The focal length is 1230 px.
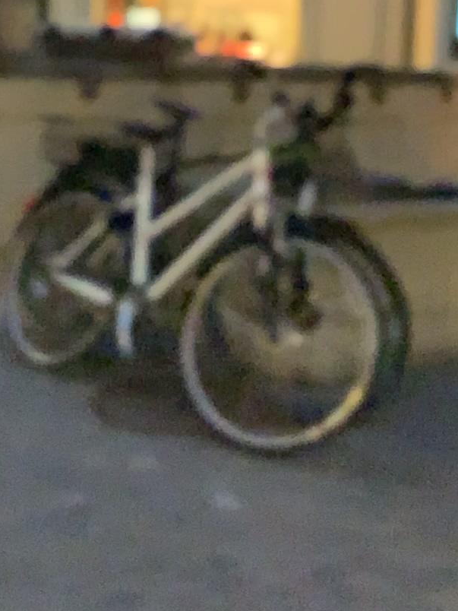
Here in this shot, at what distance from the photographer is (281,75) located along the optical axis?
4.20 meters

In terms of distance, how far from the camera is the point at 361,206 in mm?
4749

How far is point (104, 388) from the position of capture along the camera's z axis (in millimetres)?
4356

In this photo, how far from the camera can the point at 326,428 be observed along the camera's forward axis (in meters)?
3.77

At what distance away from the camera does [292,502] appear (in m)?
3.41

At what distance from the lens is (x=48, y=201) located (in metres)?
4.86

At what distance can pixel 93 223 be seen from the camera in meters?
4.57

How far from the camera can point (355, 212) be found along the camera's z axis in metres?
4.70

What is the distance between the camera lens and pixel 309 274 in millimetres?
3888
